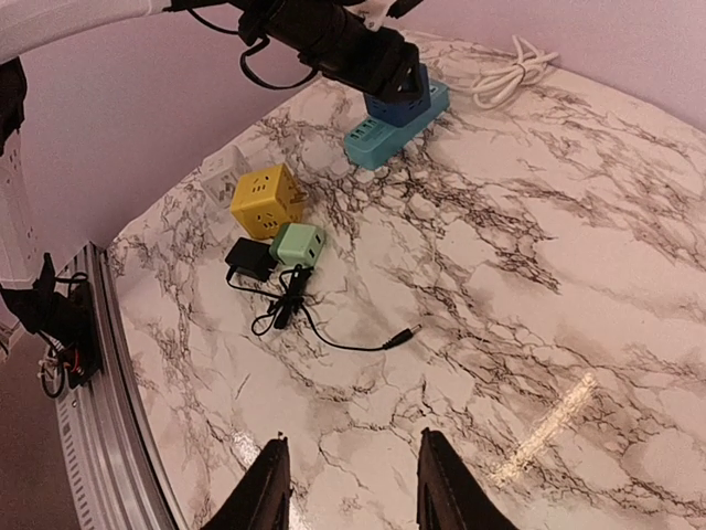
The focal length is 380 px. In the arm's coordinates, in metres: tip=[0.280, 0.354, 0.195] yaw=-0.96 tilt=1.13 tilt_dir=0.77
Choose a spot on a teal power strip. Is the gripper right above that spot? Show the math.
Teal power strip: pixel (373, 142)
Spot straight below the gripper: (431, 486)
Offset right in the picture ≈ -0.014 m
Offset up in the picture ≈ 0.351 m
Picture right, in the arm's axes = (cos(yaw), sin(yaw)) = (cos(-0.96), sin(-0.96)) = (0.574, -0.819)
Picture up, in the arm's axes = (-sin(yaw), cos(yaw)) = (0.819, 0.574)
Move = offset right × picture right + offset up × picture up = -0.014 × (0.574, -0.819) + 0.351 × (0.819, 0.574) = (0.279, 0.213) m
Goal = tip + move = (0.280, 0.354) + (0.279, 0.213) = (0.559, 0.567) m
Distance to move = √(0.279² + 0.213²) = 0.351 m
Lined up (within 0.02 m)? 0.351 ≥ 0.02, so no
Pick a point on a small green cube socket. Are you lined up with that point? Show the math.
Small green cube socket: pixel (298, 245)
Spot straight below the gripper: (431, 486)
Offset right in the picture ≈ -0.102 m
Offset up in the picture ≈ 0.228 m
Picture right, in the arm's axes = (cos(yaw), sin(yaw)) = (cos(-0.96), sin(-0.96)) = (0.574, -0.819)
Picture up, in the arm's axes = (-sin(yaw), cos(yaw)) = (0.819, 0.574)
Move = offset right × picture right + offset up × picture up = -0.102 × (0.574, -0.819) + 0.228 × (0.819, 0.574) = (0.128, 0.214) m
Goal = tip + move = (0.280, 0.354) + (0.128, 0.214) = (0.408, 0.568) m
Distance to move = √(0.128² + 0.214²) = 0.249 m
Lined up (within 0.02 m)? 0.249 ≥ 0.02, so no
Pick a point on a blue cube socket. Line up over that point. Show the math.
Blue cube socket: pixel (398, 115)
Spot straight below the gripper: (431, 486)
Offset right in the picture ≈ 0.022 m, after correcting for the viewing angle (in raw pixels, the point is left of the landing spot)
Offset up in the picture ≈ 0.367 m
Picture right, in the arm's axes = (cos(yaw), sin(yaw)) = (cos(-0.96), sin(-0.96)) = (0.574, -0.819)
Picture up, in the arm's axes = (-sin(yaw), cos(yaw)) = (0.819, 0.574)
Move = offset right × picture right + offset up × picture up = 0.022 × (0.574, -0.819) + 0.367 × (0.819, 0.574) = (0.313, 0.193) m
Goal = tip + move = (0.280, 0.354) + (0.313, 0.193) = (0.593, 0.547) m
Distance to move = √(0.313² + 0.193²) = 0.368 m
Lined up already (within 0.02 m)? 0.368 ≥ 0.02, so no
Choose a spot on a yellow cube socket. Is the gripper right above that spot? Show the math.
Yellow cube socket: pixel (268, 199)
Spot straight below the gripper: (431, 486)
Offset right in the picture ≈ -0.125 m
Offset up in the picture ≈ 0.270 m
Picture right, in the arm's axes = (cos(yaw), sin(yaw)) = (cos(-0.96), sin(-0.96)) = (0.574, -0.819)
Picture up, in the arm's axes = (-sin(yaw), cos(yaw)) = (0.819, 0.574)
Move = offset right × picture right + offset up × picture up = -0.125 × (0.574, -0.819) + 0.270 × (0.819, 0.574) = (0.149, 0.257) m
Goal = tip + move = (0.280, 0.354) + (0.149, 0.257) = (0.429, 0.611) m
Distance to move = √(0.149² + 0.257²) = 0.297 m
Lined up (within 0.02 m)? 0.297 ≥ 0.02, so no
